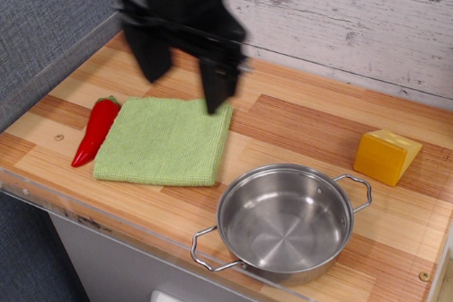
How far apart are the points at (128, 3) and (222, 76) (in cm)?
7.9
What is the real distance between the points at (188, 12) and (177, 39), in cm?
2.6
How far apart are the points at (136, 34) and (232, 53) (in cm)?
7.2
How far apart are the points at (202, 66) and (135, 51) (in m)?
0.06
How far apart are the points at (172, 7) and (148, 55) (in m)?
0.07
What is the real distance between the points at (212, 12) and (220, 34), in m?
0.02
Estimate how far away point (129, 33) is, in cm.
34.5
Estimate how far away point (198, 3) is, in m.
0.32
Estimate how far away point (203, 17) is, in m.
0.31
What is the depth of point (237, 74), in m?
0.32
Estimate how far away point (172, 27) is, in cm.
33.7
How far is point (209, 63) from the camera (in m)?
0.31
